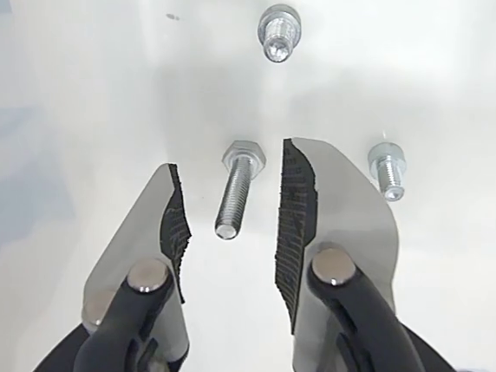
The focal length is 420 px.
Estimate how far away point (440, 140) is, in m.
0.14
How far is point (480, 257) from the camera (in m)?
0.17
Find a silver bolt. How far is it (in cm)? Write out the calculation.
Position in the image: (281, 26)
Endpoints: (257, 33), (300, 33)
Size in the image = 300 − 257 = 43 px
True size ≈ 1.2 cm
Distance = focal length × true size / size in the image = 420 × 1.2 / 43 = 11.7 cm
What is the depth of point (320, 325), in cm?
8.3
